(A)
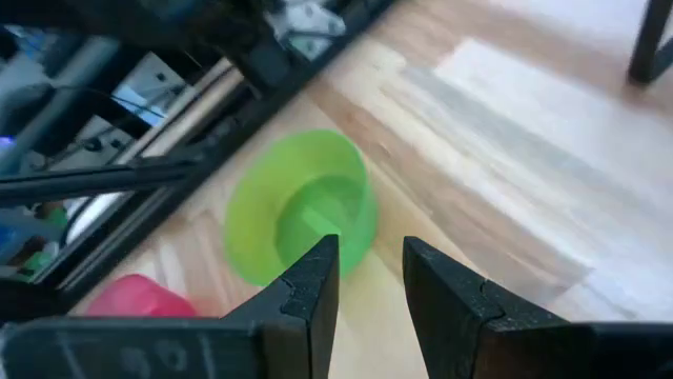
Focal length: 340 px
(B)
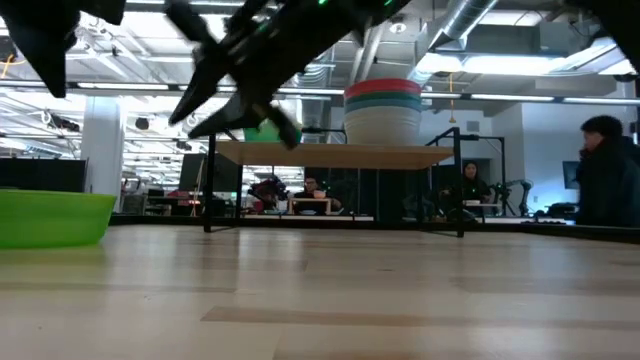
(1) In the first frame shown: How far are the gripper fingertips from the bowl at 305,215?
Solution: About 177 mm
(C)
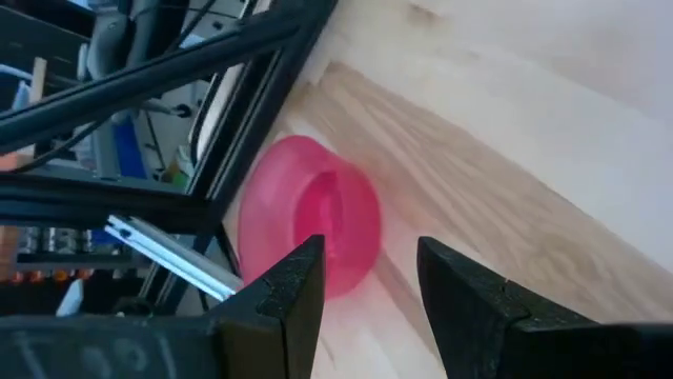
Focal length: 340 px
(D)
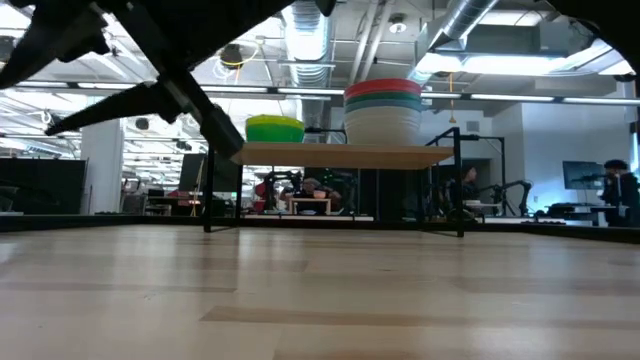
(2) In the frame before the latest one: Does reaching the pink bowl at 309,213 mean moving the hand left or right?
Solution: Left
